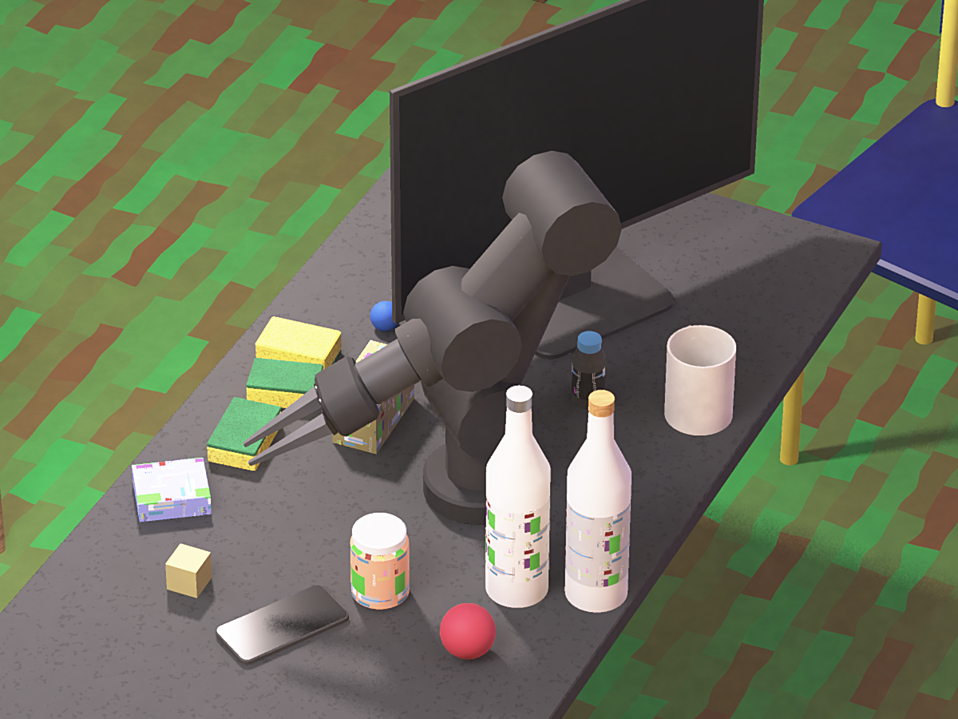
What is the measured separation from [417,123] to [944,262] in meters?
1.185

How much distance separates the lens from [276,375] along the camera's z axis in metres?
5.333

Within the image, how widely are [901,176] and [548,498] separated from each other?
143.7 centimetres

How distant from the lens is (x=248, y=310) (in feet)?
22.020

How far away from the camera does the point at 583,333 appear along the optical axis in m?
5.297

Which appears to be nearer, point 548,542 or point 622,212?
point 548,542

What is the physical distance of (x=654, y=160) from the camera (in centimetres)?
544.4

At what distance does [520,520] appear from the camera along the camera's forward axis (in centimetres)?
495.0

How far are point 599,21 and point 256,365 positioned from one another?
0.622m

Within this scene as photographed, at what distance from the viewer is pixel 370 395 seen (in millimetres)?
4971

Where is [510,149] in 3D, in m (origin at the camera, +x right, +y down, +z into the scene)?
(0.040, -0.265, 5.272)

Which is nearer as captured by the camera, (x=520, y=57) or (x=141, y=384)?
(x=520, y=57)

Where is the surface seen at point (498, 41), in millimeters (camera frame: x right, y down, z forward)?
(34, -558, 7318)

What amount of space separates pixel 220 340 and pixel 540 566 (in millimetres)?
1732

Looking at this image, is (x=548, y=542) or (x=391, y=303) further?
(x=391, y=303)

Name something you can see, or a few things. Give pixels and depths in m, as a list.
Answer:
- sponge (298, 343): 5.382 m
- box (171, 490): 5.160 m

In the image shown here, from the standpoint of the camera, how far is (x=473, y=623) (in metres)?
4.923

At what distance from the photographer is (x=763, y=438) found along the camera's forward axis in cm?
646.1
